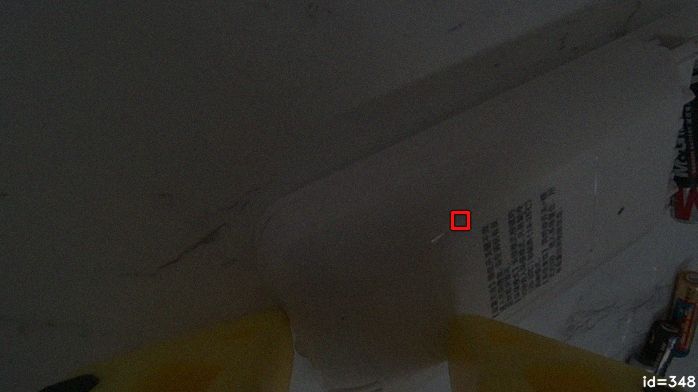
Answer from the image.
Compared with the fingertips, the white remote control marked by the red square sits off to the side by 0.016 m to the right.
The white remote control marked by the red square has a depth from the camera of 0.079 m.
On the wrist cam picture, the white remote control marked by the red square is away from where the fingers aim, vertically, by 0.030 m up.
